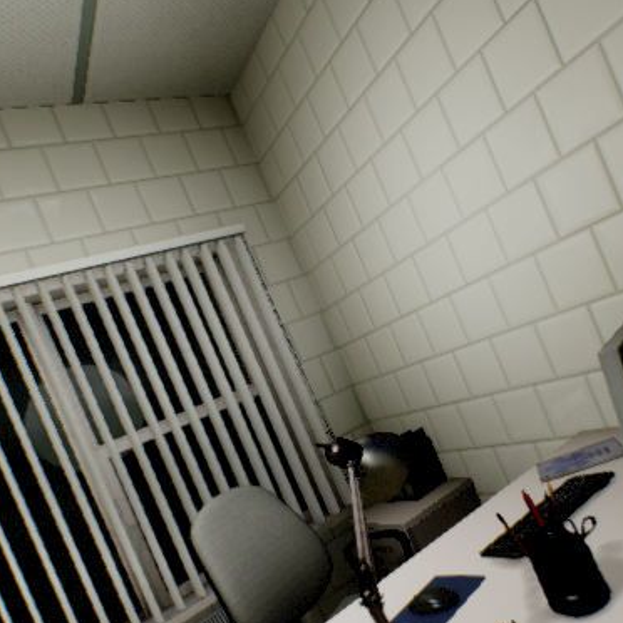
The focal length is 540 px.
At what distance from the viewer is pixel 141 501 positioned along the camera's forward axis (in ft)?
8.88

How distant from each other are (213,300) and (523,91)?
2.02 m

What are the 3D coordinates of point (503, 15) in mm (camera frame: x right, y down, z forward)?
(664, -996, 1890)

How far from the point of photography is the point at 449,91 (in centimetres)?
215

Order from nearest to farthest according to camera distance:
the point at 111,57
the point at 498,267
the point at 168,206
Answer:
the point at 498,267 < the point at 111,57 < the point at 168,206

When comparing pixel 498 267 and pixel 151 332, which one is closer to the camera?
pixel 498 267

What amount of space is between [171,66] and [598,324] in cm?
249

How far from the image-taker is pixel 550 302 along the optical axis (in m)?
2.00

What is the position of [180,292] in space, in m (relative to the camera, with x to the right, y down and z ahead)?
(-0.67, -0.08, 2.89)

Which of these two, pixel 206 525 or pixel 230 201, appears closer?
pixel 206 525

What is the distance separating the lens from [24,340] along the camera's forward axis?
9.07 feet

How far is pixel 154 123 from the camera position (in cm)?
325

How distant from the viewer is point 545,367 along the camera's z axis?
6.88 ft

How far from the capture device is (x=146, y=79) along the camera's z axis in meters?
3.07

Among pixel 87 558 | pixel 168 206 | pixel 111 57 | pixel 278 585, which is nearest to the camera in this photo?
pixel 278 585

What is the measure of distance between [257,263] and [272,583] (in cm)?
184

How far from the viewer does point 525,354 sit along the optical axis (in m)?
2.16

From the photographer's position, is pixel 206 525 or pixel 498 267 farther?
pixel 498 267

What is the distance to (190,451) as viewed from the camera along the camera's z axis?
8.55ft

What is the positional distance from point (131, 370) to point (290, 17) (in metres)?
1.90

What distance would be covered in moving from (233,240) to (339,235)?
1.95 ft

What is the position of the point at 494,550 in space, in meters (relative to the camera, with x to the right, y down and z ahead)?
(0.48, 0.63, 1.31)

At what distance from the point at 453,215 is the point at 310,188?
3.42 ft
